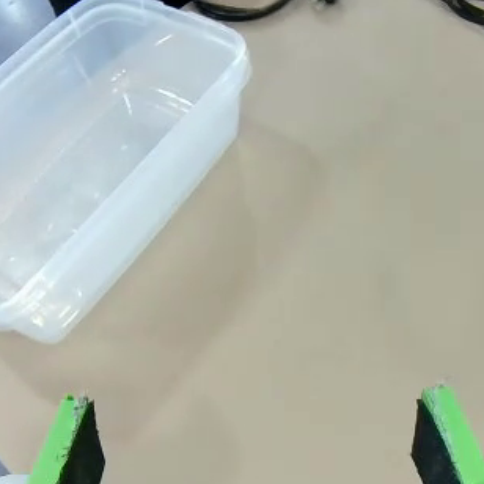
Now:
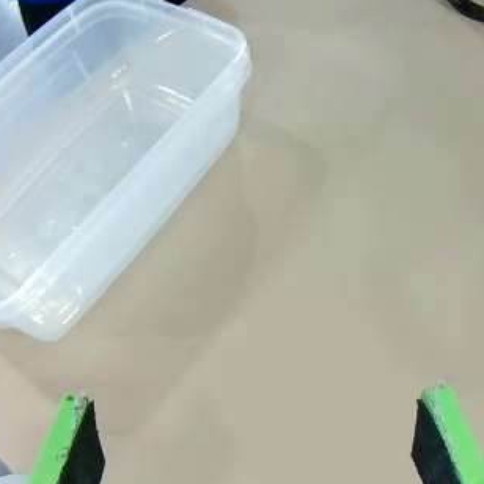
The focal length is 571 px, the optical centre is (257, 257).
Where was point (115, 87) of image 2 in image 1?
[115, 90]
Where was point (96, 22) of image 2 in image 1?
[96, 26]
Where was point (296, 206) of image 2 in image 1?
[295, 209]
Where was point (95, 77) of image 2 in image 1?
[95, 81]
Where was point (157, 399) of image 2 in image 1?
[157, 402]
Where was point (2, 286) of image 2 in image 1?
[2, 289]
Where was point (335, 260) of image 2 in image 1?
[334, 262]
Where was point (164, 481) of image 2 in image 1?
[164, 483]
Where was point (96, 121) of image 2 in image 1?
[96, 124]
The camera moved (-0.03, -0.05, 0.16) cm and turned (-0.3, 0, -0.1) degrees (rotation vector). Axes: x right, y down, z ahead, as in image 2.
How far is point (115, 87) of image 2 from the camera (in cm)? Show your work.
In image 1: (115, 90)
Lens distortion: too large to triangulate
Depth ≈ 59.4 cm
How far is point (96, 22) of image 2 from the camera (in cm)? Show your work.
In image 1: (96, 26)
Lens distortion: too large to triangulate
Depth ≈ 53.9 cm
